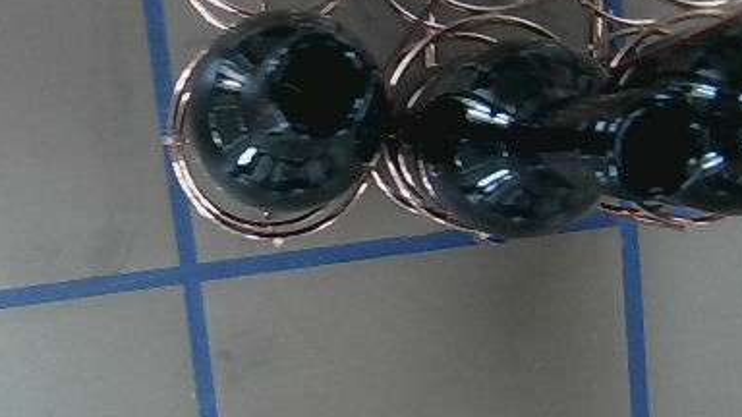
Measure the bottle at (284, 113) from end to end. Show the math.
Real span ≈ 7.0 cm
Opposite edges: (204, 165), (369, 59)
Apparent span = √((369 − 204)² + (165 − 59)²) = 196 px
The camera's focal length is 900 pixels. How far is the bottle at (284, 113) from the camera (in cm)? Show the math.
Depth = focal length × real span ÷ apparent span = 900 × 7.0 ÷ 196 = 32.1 cm
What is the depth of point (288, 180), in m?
0.311
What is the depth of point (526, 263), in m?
0.489
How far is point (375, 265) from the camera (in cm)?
48.8
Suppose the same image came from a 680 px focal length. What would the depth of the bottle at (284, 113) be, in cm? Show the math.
Depth = focal length × real span ÷ apparent span = 680 × 7.0 ÷ 196 = 24.3 cm
